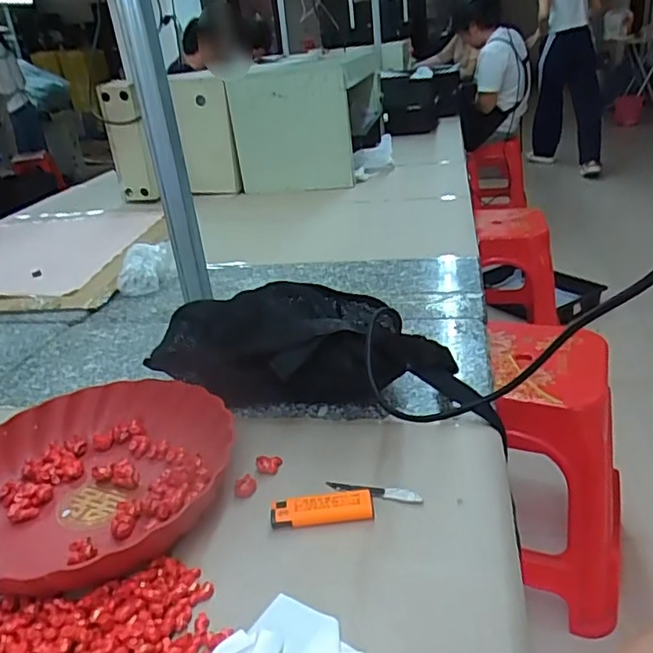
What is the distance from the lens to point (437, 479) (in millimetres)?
481

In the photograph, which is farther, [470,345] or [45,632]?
[470,345]

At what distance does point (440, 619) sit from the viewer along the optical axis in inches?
14.98

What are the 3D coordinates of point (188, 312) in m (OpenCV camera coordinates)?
(-0.147, -0.015, 0.621)

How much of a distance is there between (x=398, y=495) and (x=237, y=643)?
0.564ft

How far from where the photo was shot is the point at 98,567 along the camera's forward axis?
39.7cm

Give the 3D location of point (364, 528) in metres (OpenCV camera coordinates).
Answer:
(0.030, 0.157, 0.454)

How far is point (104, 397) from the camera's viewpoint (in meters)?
0.608

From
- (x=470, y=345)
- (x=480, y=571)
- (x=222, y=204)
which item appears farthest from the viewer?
(x=222, y=204)

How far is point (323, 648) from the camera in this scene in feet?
1.177

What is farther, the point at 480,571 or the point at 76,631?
the point at 480,571

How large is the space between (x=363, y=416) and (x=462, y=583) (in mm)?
216

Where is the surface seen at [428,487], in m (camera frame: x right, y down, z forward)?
(0.083, 0.131, 0.474)

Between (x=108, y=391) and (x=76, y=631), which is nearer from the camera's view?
(x=76, y=631)

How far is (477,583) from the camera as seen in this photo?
39.7 cm

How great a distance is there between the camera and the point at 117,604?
389 millimetres

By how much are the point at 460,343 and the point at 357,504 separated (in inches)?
11.81

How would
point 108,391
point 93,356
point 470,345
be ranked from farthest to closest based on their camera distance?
point 93,356 → point 470,345 → point 108,391

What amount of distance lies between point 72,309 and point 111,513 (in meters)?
0.544

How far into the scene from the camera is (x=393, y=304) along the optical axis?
84.3cm

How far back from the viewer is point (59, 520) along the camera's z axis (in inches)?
19.59

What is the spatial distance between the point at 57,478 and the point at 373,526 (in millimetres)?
299

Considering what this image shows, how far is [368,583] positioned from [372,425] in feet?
0.559
